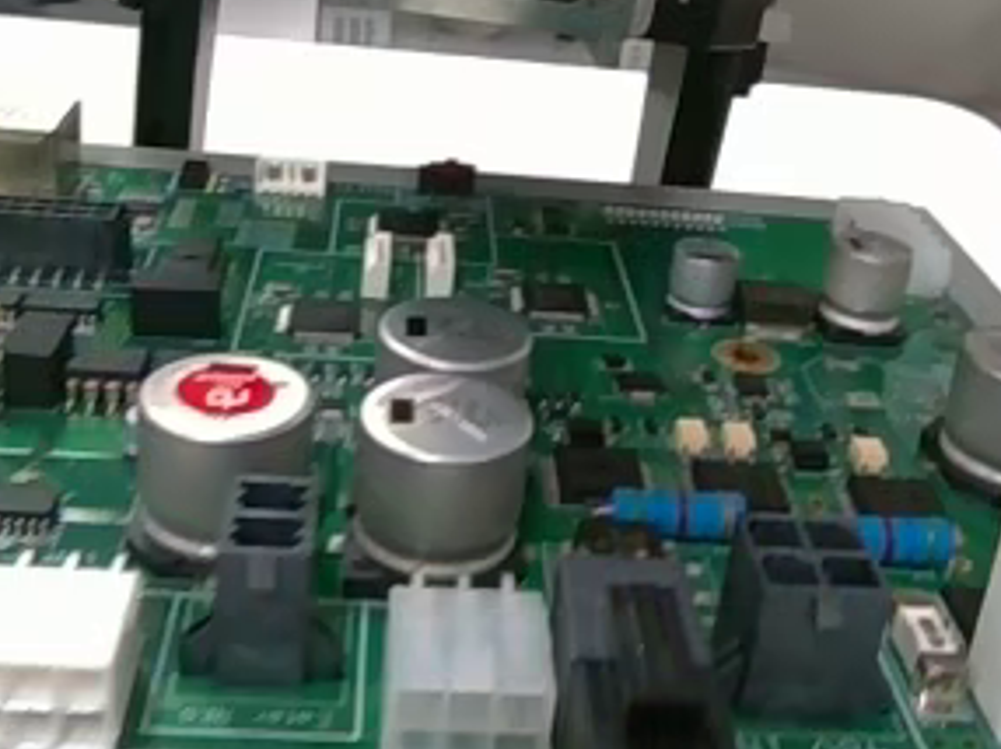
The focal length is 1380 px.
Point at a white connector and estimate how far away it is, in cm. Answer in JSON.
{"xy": [463, 687], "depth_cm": 11.6}
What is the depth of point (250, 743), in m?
0.118
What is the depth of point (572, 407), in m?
0.179
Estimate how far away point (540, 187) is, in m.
0.252
